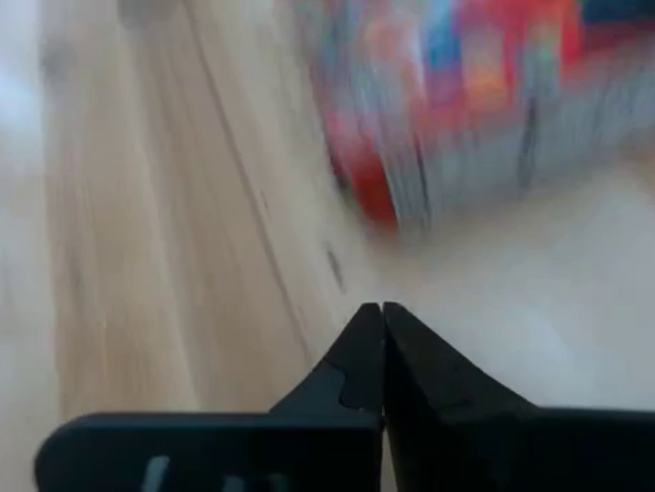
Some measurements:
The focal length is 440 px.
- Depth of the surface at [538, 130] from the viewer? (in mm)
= 121
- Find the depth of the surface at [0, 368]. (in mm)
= 152
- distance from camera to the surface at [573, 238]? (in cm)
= 12.1
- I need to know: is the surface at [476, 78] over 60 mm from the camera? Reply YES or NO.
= YES
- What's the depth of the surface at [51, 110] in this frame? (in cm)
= 20.5
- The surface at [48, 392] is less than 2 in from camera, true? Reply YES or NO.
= NO
